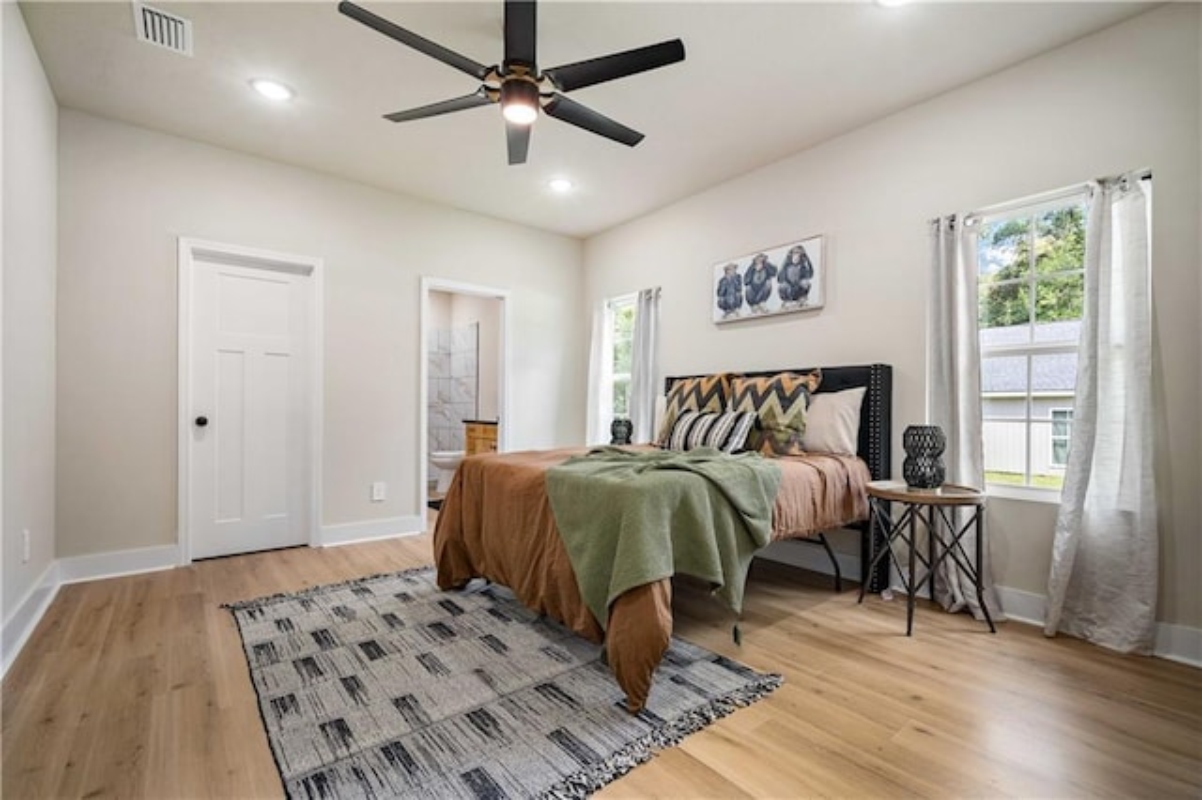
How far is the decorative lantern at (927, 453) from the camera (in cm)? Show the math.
Edge pixels: (924, 424), (924, 489)
Real span ≈ 30.7 cm
Apparent span = 489 - 424 = 65 px
Focal length ≈ 540 px
Depth = focal length × real span / apparent span = 540 × 30.7 / 65 = 255.0 cm
